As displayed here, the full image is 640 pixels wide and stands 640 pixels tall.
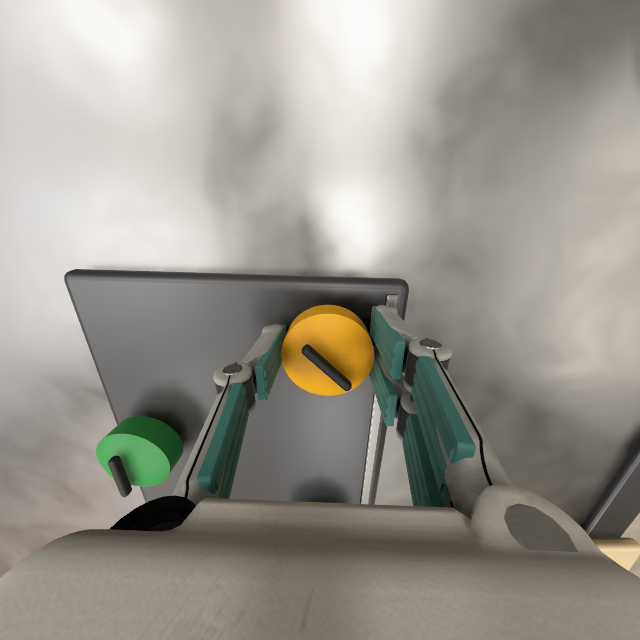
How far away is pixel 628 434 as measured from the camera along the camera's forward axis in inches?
7.44

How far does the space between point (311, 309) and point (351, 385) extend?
4.7 cm

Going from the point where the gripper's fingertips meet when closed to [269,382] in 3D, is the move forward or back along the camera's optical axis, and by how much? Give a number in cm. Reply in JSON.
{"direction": "back", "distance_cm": 2.0}

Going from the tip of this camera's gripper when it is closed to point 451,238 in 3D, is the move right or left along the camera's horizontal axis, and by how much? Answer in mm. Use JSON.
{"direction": "right", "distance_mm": 76}

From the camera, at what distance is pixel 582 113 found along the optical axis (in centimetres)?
11.9

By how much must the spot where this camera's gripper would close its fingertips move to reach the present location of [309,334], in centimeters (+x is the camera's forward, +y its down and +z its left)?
(-0.8, -1.1, 1.0)

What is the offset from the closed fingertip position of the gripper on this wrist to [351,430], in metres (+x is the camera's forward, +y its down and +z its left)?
(0.050, 0.067, -0.020)

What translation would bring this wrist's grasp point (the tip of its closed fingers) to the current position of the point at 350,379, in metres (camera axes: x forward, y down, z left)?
(-0.001, 0.015, -0.013)

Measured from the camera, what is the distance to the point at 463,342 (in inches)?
6.51

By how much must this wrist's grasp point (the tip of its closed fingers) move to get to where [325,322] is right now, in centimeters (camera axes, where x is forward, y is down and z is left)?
(-0.9, -1.7, 0.1)

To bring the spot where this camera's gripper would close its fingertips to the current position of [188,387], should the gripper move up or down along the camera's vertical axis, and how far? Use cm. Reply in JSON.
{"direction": "down", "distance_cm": 3.1}

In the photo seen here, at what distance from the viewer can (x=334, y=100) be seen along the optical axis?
0.12 metres

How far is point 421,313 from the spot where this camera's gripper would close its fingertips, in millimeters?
75

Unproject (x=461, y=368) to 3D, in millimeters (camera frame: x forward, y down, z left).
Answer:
(173, 36, -105)

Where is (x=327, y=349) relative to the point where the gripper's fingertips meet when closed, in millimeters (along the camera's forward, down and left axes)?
(-7, -3, 0)

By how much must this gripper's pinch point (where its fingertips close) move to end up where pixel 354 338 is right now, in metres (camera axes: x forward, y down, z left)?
(-0.008, -0.008, -0.014)

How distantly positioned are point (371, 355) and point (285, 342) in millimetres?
48

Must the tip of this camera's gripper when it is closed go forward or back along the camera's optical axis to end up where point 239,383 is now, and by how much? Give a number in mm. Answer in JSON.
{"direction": "back", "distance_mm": 41}

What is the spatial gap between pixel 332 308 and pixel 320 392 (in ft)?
0.16

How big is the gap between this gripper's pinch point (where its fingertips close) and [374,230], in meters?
0.08
